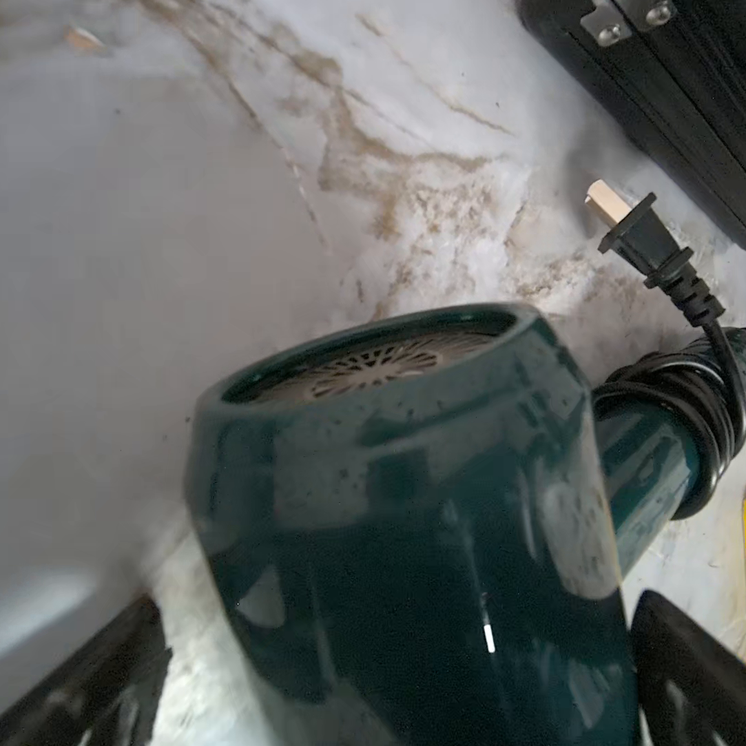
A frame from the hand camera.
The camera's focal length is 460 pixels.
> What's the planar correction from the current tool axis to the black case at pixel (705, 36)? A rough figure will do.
Right by 89 mm; up by 105 mm
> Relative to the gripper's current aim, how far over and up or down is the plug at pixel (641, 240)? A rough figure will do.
Right by 80 mm; up by 51 mm
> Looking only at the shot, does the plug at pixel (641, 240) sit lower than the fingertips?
No
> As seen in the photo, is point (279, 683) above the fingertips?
No
